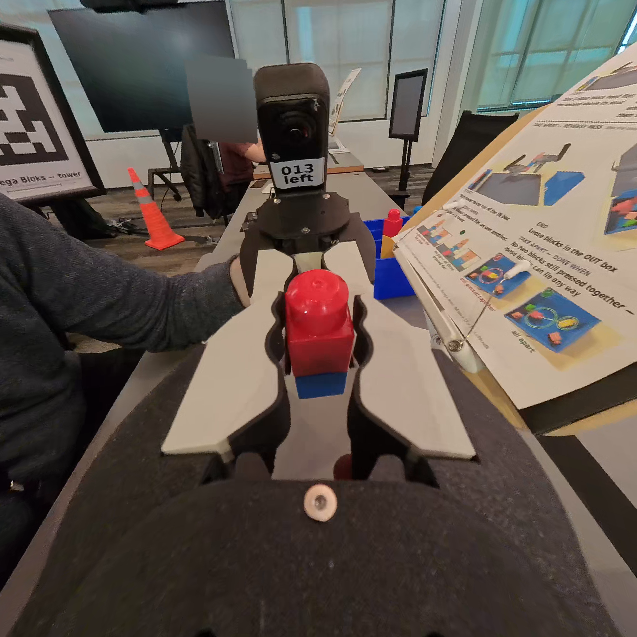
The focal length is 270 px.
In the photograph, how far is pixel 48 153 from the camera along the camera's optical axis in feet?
2.01

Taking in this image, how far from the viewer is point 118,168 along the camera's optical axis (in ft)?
14.77

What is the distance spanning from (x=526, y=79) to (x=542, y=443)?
622.0 centimetres

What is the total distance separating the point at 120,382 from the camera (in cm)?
47.1

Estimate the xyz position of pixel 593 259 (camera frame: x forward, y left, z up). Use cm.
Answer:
(18.8, -19.3, 4.1)

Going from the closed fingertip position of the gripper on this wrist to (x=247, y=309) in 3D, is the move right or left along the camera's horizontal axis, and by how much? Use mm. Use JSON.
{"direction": "left", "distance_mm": 30}

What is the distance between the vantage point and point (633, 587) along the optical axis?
22.8 cm

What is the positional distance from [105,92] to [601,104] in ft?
14.40

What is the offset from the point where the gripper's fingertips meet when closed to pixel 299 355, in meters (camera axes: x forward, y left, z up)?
(-0.017, 0.010, -0.028)

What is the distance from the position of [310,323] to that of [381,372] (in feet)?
0.14

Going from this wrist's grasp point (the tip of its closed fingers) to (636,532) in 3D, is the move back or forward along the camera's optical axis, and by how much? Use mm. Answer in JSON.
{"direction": "forward", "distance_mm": 112}

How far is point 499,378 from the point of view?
0.612ft

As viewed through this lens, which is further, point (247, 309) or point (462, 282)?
point (462, 282)

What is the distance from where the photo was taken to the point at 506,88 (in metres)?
4.22

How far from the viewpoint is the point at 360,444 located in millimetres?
75

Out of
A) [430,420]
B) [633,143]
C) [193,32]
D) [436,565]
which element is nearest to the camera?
[436,565]

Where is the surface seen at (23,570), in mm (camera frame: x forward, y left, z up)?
(258, 285, -244)

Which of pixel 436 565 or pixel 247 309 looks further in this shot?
pixel 247 309

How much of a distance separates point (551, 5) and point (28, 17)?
276.27 inches

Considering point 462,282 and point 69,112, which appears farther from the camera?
point 69,112

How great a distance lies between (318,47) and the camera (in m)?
3.93

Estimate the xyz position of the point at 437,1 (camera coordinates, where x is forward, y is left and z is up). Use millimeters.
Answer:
(3701, -1652, 4386)

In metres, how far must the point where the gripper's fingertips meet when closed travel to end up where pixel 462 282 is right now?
0.18

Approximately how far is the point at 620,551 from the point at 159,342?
1.946 feet

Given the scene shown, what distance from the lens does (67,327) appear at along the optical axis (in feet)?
1.16

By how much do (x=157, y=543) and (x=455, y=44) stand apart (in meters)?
5.97

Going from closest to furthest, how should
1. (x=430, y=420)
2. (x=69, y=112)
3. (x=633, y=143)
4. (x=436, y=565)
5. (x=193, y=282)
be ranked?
(x=436, y=565) < (x=430, y=420) < (x=633, y=143) < (x=193, y=282) < (x=69, y=112)
